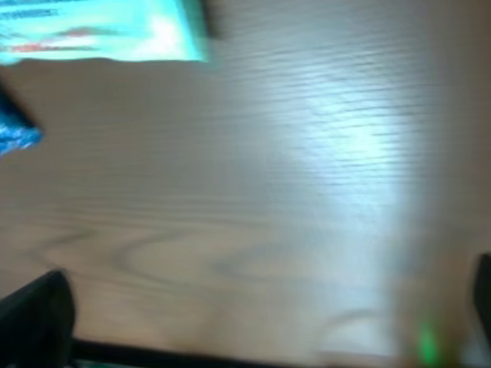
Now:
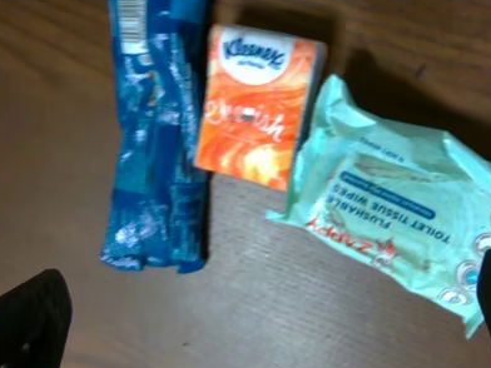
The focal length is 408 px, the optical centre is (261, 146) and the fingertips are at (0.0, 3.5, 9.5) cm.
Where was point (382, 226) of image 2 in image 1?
[53, 15]
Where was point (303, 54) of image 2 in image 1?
out of view
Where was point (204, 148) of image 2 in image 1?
out of view
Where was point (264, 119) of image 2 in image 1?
out of view
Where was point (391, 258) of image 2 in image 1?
[88, 41]
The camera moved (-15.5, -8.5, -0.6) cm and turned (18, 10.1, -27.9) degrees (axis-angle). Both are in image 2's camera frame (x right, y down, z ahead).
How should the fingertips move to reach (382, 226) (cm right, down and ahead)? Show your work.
Match in image 1: (53, 15)
Lens distortion: small
Without the rotation = (53, 15) rotated by (-18, -10.1, 27.9) degrees = (38, 39)
Disparity in x = 38 − 382 = -344 px
Pixels from centre = 38 − 261 = -223 px
Depth = (focal length × move right − pixels from centre × move ahead) ÷ disparity = (408 × (-15.5) − (-223) × (-0.6)) ÷ (-344) = (-6324 − 133.8) ÷ (-344) = -6457.8 ÷ (-344) = 18.8 cm
Right of the camera = (x − centre x) × depth ÷ focal length = (382 − 261) × 18.8 ÷ 408 = 5.6 cm
Down from the camera = (y − centre y) × depth ÷ focal length = (226 − 146) × 18.8 ÷ 408 = 3.7 cm
Offset = (right, down, depth) − fingertips = (5.6, 3.7, 18.8) − (0.0, 3.5, 9.5) = (5.6, 0.2, 9.3) cm
Is that point where the fingertips would close? no
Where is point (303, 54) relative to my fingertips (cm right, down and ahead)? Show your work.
Match in image 1: out of view, so can't triangulate
Estimated depth ≈ 18.0 cm
Right of the camera = (x − centre x) × depth ÷ focal length = (303 − 261) × 18.0 ÷ 408 = 1.9 cm
Down from the camera = (y − centre y) × depth ÷ focal length = (54 − 146) × 18.0 ÷ 408 = -4.1 cm
Offset = (right, down, depth) − fingertips = (1.9, -4.1, 18.0) − (0.0, 3.5, 9.5) = (1.9, -7.6, 8.5) cm
Is that point where the fingertips would close? no
